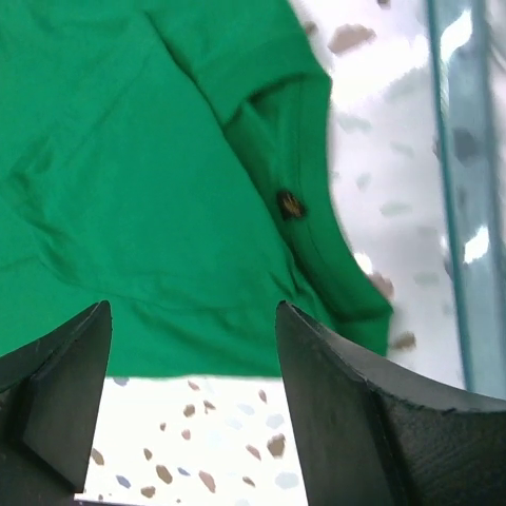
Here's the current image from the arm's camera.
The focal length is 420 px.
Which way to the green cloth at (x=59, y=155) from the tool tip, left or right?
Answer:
left
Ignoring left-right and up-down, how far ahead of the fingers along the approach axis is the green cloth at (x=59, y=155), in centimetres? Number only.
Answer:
16.1
